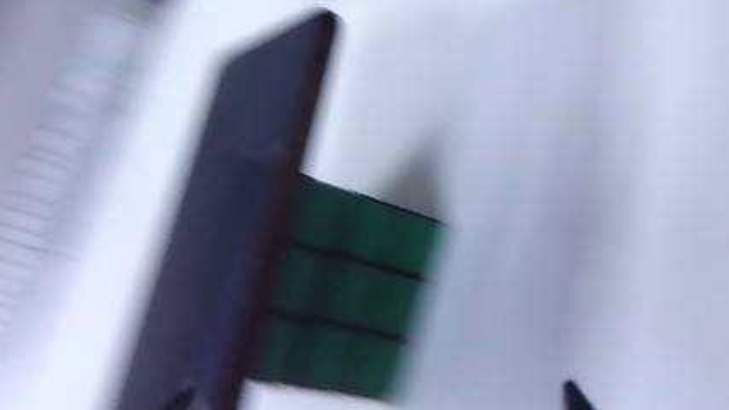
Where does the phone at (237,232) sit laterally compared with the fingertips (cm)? Close to 5.5 centimetres to the left.
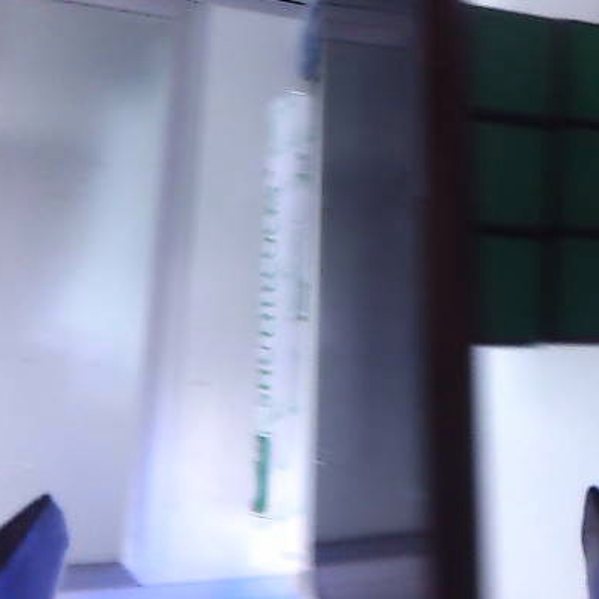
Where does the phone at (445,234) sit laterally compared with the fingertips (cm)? Close to 1.6 centimetres to the right.
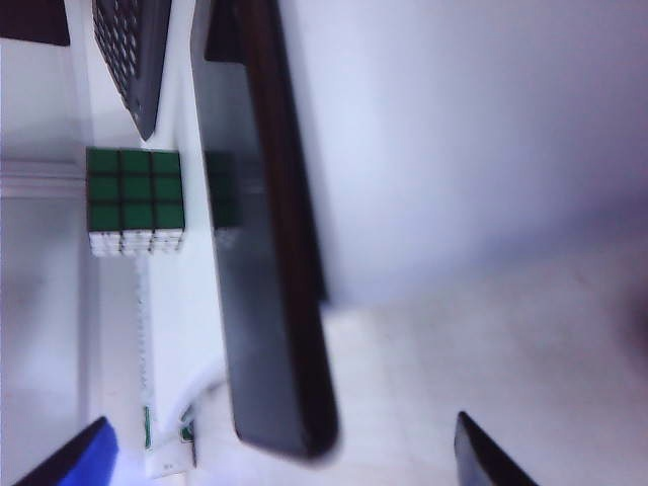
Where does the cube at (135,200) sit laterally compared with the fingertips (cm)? Close to 12.1 centimetres to the left.
